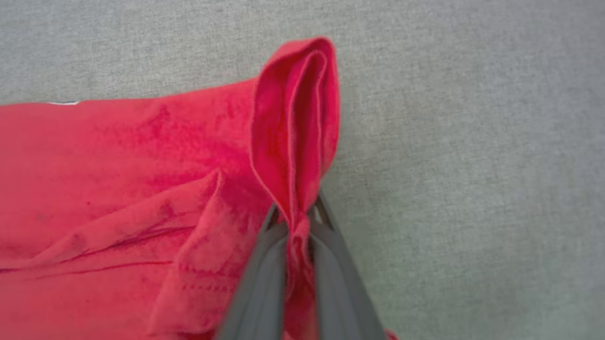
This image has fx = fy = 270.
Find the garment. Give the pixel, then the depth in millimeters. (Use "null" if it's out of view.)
<114, 199>, 124 millimetres
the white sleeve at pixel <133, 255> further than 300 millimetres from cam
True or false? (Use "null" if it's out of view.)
null
